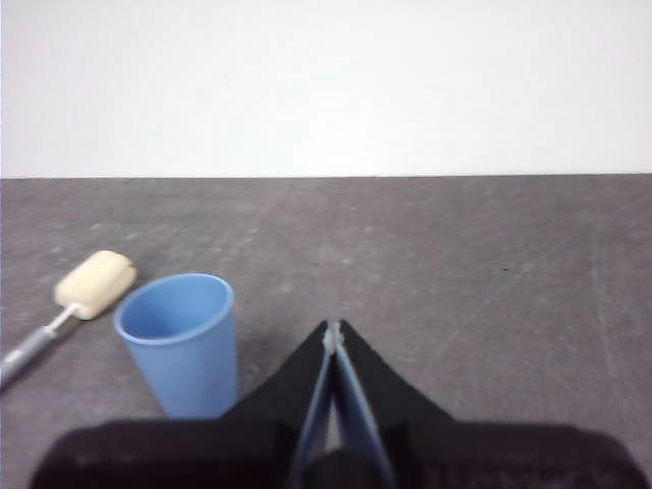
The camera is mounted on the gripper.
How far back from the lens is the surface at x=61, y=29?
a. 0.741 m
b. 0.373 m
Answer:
a.
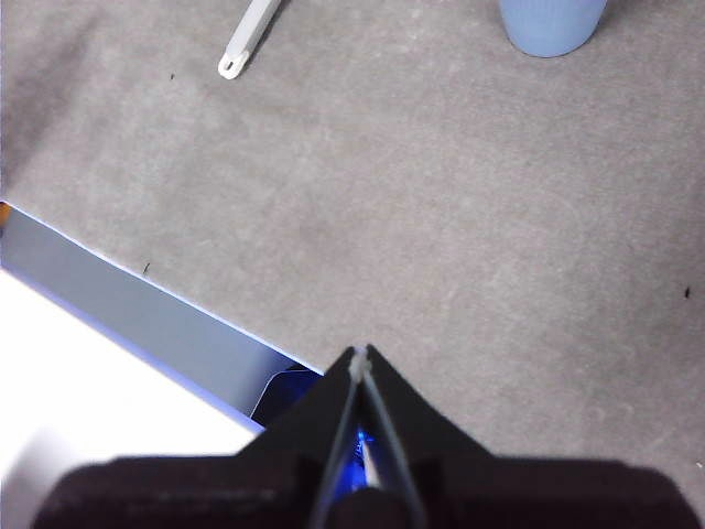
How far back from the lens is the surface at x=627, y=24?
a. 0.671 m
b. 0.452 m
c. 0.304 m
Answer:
c.
